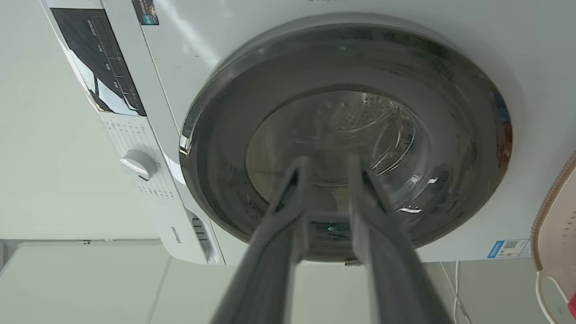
**Question:** For this photo, is the point at [369, 148] or the point at [138, 322] closer to the camera?
**Answer:** Pretty sure it's the point at [369, 148].

**Question:** How far does the point at [87, 309] sit from the point at [369, 148]? Round it.
**Answer:** Estimated: 65 inches.

**Question:** Which is the more faraway one, the point at [129, 79] or the point at [158, 300]?
**Answer:** I'd go with the point at [158, 300].

**Question:** distance from camera to the point at [133, 169]? Round it.
**Answer:** About 22 inches from the camera.

**Question:** What depth does the camera see the point at [87, 309] at? Round it.
**Answer:** I'd estimate 63 inches.

